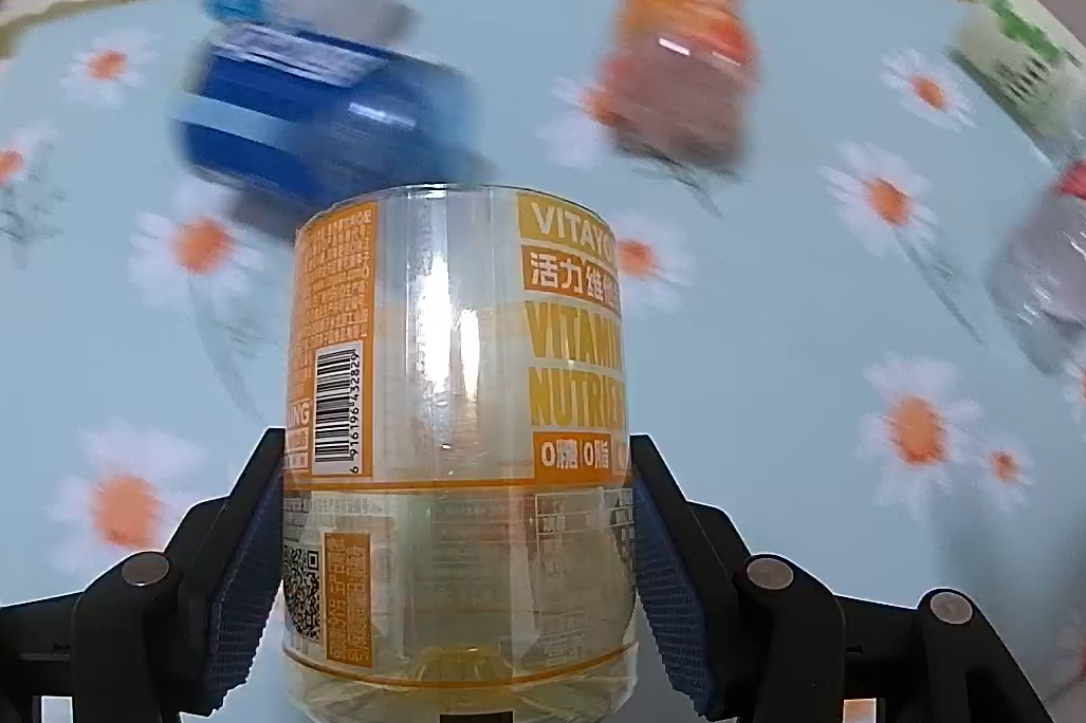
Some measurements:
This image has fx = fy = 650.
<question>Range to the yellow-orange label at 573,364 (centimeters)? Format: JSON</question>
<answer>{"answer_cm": 9.1}</answer>
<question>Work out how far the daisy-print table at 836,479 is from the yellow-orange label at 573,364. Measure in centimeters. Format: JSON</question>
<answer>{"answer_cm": 16.5}</answer>
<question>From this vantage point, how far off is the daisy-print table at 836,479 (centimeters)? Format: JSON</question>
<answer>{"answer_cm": 19.3}</answer>
